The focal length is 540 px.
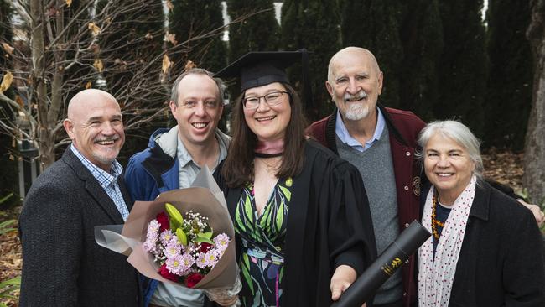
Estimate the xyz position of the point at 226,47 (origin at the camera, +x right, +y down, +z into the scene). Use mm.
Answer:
(-744, -1727, 8727)

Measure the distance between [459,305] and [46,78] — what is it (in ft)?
15.1

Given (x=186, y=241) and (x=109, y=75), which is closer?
(x=186, y=241)

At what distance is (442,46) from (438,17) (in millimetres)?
527

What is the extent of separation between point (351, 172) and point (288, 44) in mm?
6280

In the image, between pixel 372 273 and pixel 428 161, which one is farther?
pixel 428 161

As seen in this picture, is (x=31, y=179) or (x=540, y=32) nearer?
(x=540, y=32)

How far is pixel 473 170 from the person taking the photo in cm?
273

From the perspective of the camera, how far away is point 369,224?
258 cm

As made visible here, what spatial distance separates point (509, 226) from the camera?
2.51 metres

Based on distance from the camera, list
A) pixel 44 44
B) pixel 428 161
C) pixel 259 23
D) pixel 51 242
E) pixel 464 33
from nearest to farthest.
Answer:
pixel 51 242
pixel 428 161
pixel 44 44
pixel 259 23
pixel 464 33

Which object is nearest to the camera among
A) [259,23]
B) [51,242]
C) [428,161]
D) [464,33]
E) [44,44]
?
[51,242]

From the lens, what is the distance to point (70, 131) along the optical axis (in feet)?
8.39

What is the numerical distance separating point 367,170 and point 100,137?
143 centimetres

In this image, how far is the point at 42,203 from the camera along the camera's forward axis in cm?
219

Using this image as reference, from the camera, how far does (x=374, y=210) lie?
2932 millimetres

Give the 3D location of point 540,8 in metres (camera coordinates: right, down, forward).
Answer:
(3.27, -1.77, 6.54)

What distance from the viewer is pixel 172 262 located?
2.16 meters

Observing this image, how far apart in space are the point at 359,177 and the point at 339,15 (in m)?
6.50

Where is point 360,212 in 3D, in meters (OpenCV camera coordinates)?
(0.42, 0.28, 2.56)

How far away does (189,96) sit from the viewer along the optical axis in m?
2.93

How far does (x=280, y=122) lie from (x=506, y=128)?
9.11 metres

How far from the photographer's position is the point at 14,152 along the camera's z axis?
6.52m
